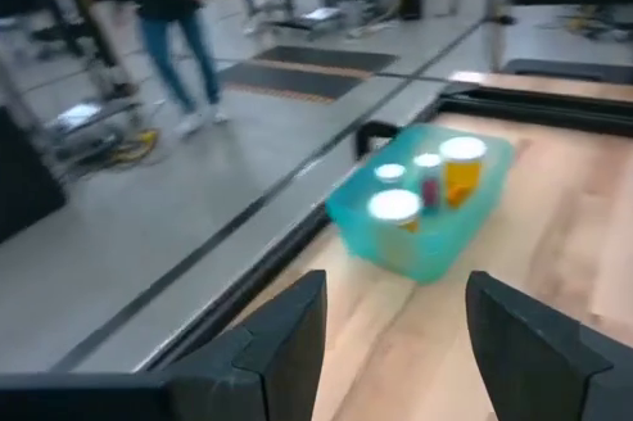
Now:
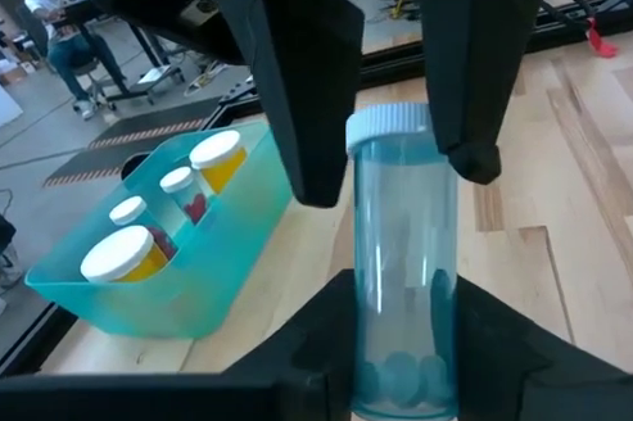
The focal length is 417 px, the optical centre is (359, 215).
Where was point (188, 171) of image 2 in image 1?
[438, 160]
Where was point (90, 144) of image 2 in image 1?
[249, 59]
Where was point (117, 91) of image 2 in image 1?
[282, 18]
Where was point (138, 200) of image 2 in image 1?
[401, 169]
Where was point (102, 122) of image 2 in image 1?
[259, 42]
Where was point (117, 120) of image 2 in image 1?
[274, 44]
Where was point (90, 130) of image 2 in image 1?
[247, 46]
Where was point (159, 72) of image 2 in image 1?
[326, 13]
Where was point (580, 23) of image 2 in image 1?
out of view
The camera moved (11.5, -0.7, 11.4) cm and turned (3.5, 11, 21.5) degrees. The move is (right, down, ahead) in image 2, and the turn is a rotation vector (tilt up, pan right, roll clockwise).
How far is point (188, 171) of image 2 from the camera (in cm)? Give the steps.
Match in image 1: (438, 160)
Lens distortion: small
Corrected for the turn = (438, 160) rotated by (-3.5, -11, -21.5) degrees = (338, 176)
Parallax in x = 338 - 188 = 150 px
Pixels from centre = 338 - 359 = -21 px
Depth = (focal length * move right - pixels from centre * move ahead) / parallax = (417 * 11.5 - (-21) * 11.4) / 150 = (4795.5 - (-239.4)) / 150 = 5034.9 / 150 = 33.6 cm
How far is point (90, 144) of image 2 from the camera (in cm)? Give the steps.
Match in image 1: (249, 59)
Lens distortion: small
Corrected for the turn = (249, 59) rotated by (-3.5, -11, -21.5) degrees = (112, 145)
Parallax in x = 112 - 90 = 22 px
Pixels from centre = 112 - 359 = -247 px
Depth = (focal length * move right - pixels from centre * move ahead) / parallax = (417 * 11.5 - (-247) * 11.4) / 22 = (4795.5 - (-2815.8)) / 22 = 7611.3 / 22 = 346.0 cm
